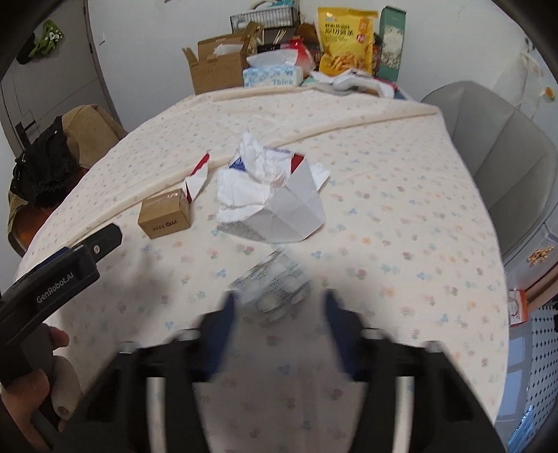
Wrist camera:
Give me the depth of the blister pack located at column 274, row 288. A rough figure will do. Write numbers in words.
twelve centimetres
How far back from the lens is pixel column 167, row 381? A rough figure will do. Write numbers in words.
five centimetres
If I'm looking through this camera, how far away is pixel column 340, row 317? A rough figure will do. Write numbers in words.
nine centimetres
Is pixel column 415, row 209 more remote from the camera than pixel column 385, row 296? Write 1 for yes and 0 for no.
1
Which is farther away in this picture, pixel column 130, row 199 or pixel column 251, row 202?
pixel column 130, row 199
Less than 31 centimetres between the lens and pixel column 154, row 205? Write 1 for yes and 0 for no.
1
